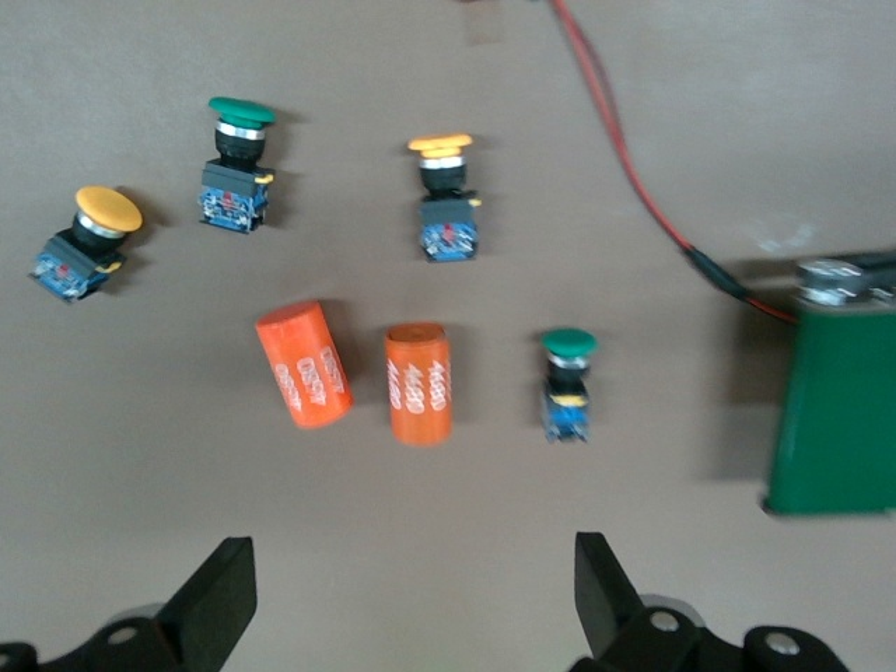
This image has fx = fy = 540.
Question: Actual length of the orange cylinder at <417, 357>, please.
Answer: Along its longest axis, the orange cylinder at <417, 357> measures 3.5 inches.

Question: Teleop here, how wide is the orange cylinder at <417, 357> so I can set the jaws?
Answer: The real-world width of the orange cylinder at <417, 357> is close to 1.7 inches.

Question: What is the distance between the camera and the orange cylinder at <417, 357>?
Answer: In this image, the depth of the orange cylinder at <417, 357> is roughly 14.4 inches.

